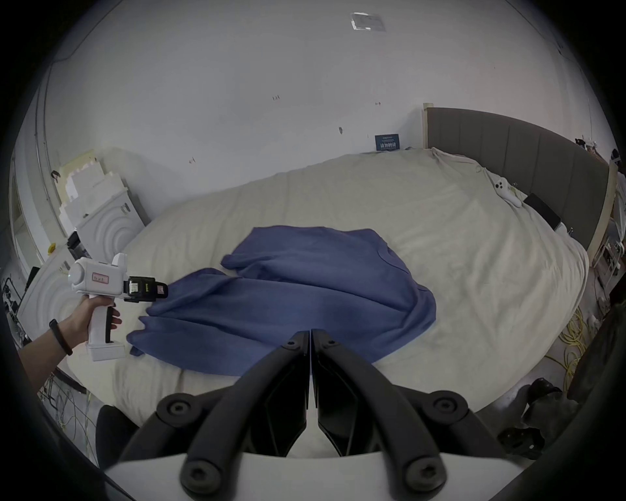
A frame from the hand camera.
Q: I want the one farther from the camera, the spot at (427, 272) or the spot at (416, 149).
A: spot at (416, 149)
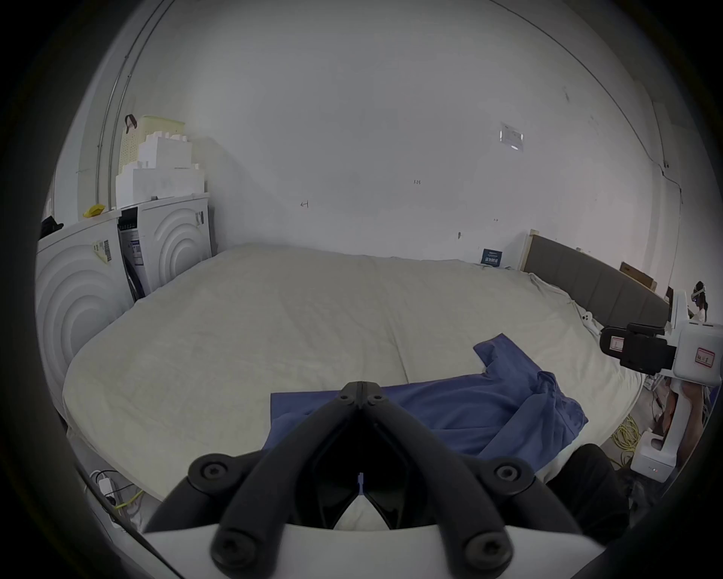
Q: I want the one farther from the camera, the spot at (503, 346) or the spot at (183, 268).
A: spot at (183, 268)
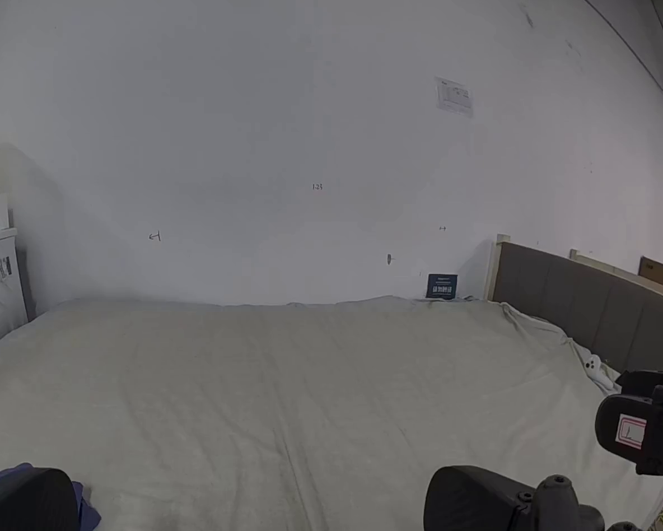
Q: I want the one farther from the camera, the spot at (112, 142) or the spot at (484, 393).
A: spot at (112, 142)
